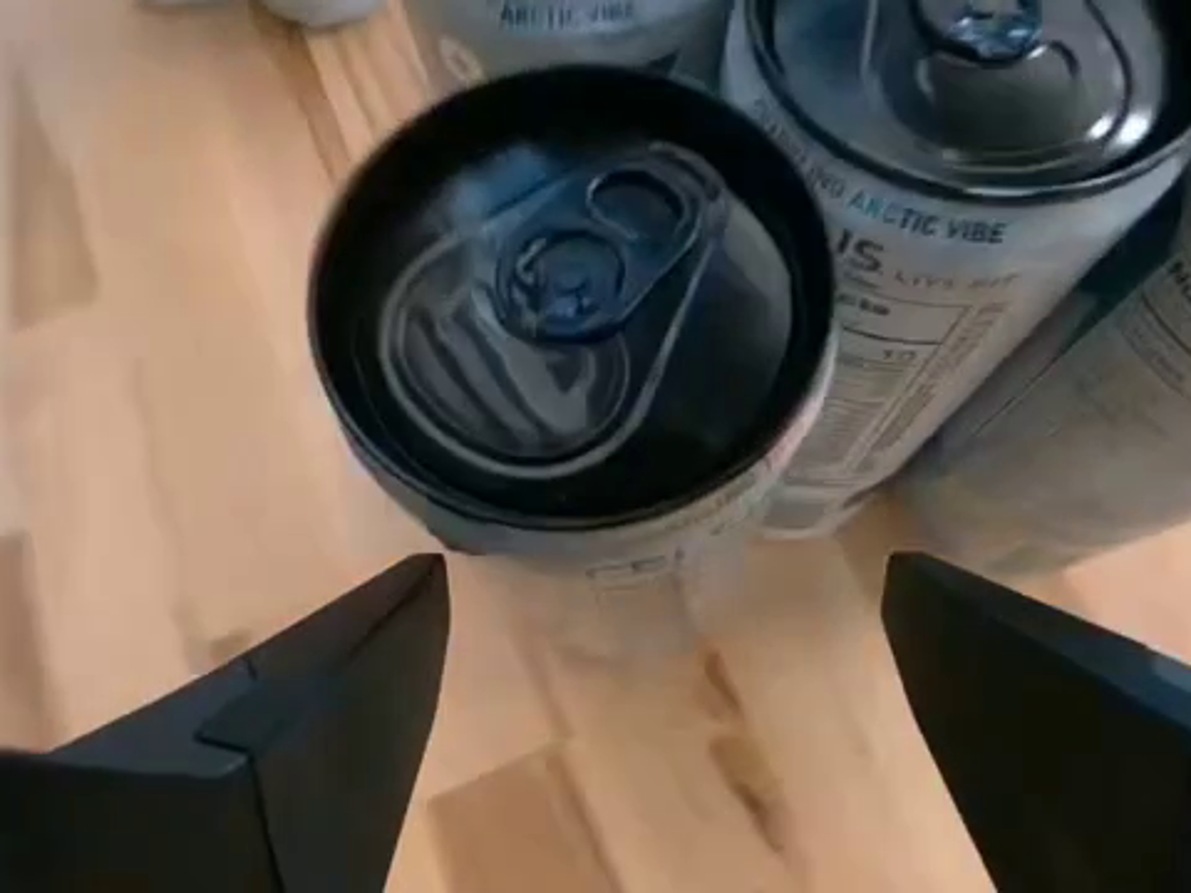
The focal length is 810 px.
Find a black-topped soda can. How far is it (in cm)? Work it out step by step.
Location: (571, 281)
Opposite edges: (319, 254), (825, 378)
Apparent size = √((825 − 319)² + (378 − 254)²) = 521 px
Actual size ≈ 5.4 cm
Depth = focal length × actual size ÷ apparent size = 810 × 5.4 ÷ 521 = 8.4 cm
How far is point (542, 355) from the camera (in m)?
0.08
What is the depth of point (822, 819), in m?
0.20
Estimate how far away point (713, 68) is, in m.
0.11
